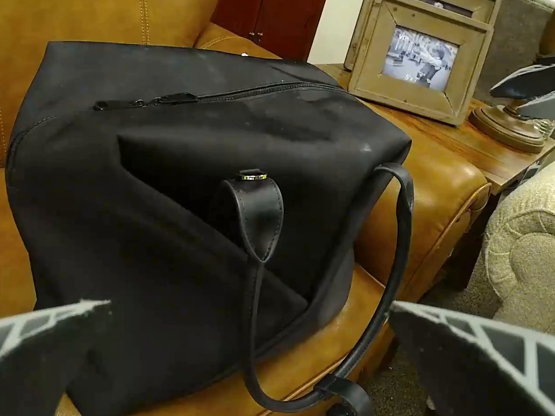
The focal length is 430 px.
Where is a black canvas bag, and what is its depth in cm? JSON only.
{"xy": [194, 188], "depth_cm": 30.1}
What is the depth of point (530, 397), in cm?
6.3
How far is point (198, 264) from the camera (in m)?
0.332
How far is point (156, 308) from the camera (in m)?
0.347
